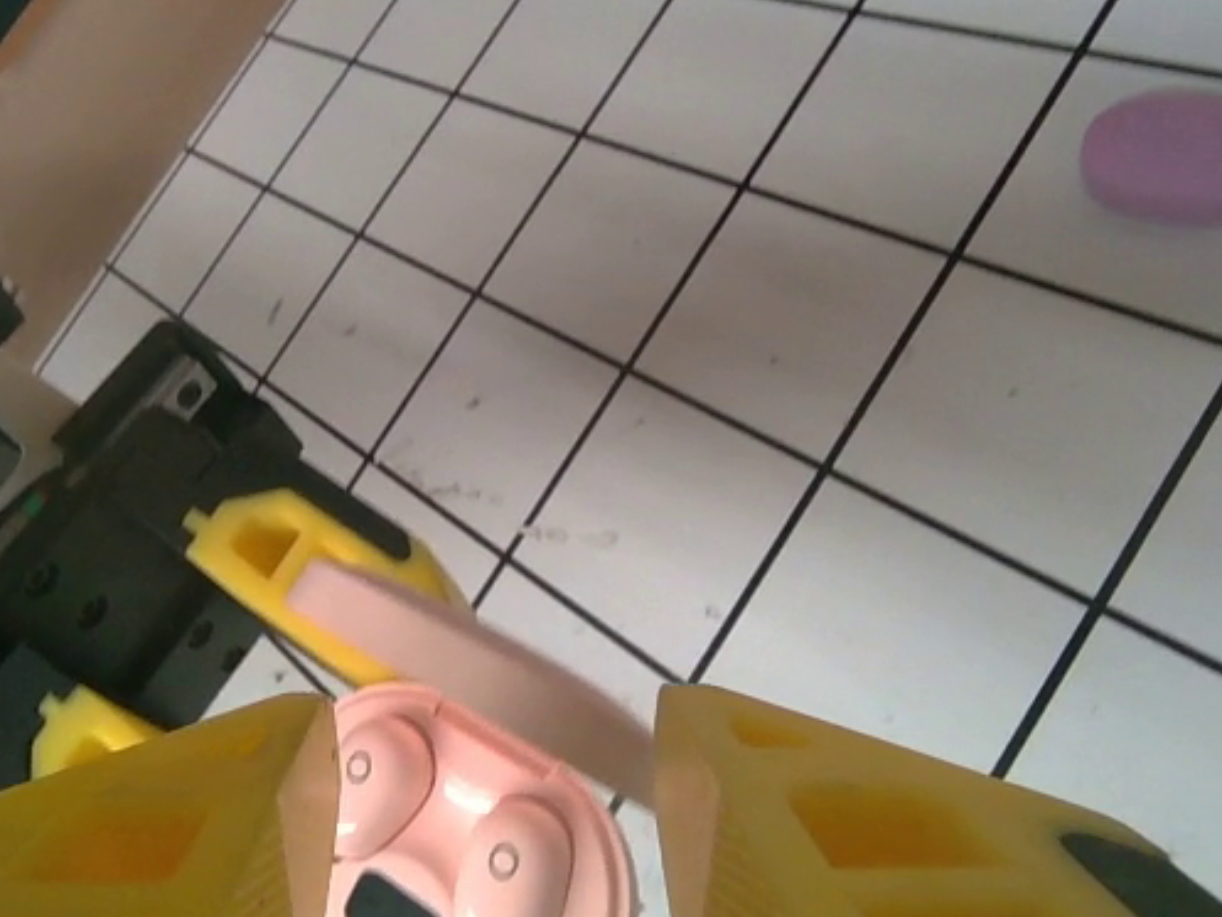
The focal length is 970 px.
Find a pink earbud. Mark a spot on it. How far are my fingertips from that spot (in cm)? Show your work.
Where the fingertips would meet: pixel (495, 739), depth ≈ 9.3 cm
Pink earbud: pixel (515, 873), depth ≈ 12.7 cm
Forward = object depth − fingertip depth = 12.7 − 9.3 = 3.4 cm
Right of the fingertips ≈ 0.3 cm
Down from the fingertips ≈ 3.1 cm
Straight-line distance = √(forward² + right² + down²) = √(3.4² + 0.3² + 3.1²) = 4.6 cm
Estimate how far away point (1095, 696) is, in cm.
30.5
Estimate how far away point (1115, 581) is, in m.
0.314
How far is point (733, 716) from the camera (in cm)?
8.1
